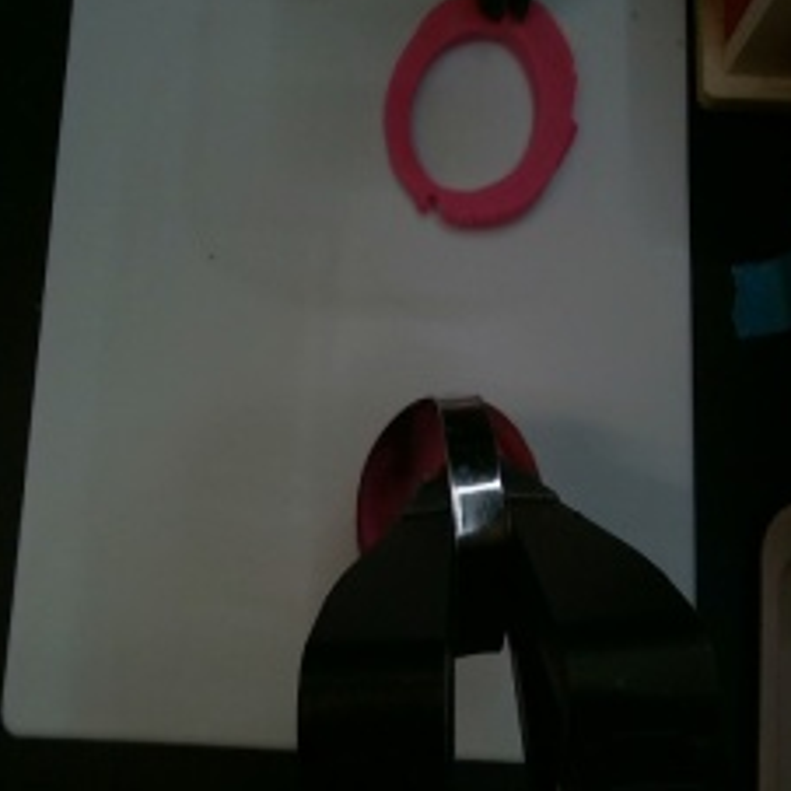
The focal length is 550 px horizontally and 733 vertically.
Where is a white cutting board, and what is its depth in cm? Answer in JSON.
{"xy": [208, 369], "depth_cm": 20.9}
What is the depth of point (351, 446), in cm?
20.6
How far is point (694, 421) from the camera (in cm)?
20.6
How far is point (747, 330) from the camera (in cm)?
21.0
